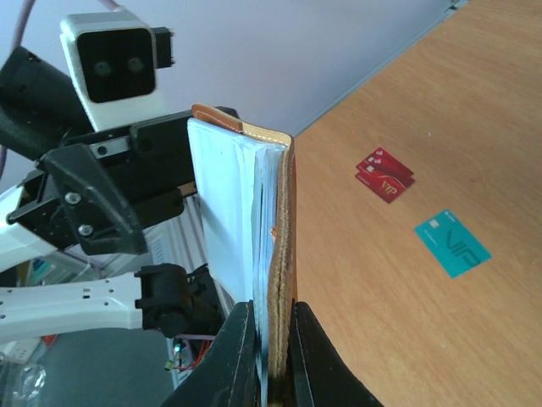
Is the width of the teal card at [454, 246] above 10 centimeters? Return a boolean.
false
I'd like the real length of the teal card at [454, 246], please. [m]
0.080 meters
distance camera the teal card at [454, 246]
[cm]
42.5 centimeters
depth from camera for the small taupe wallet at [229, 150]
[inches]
5.3 inches
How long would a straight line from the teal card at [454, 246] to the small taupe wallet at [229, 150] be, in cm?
39.4 centimeters
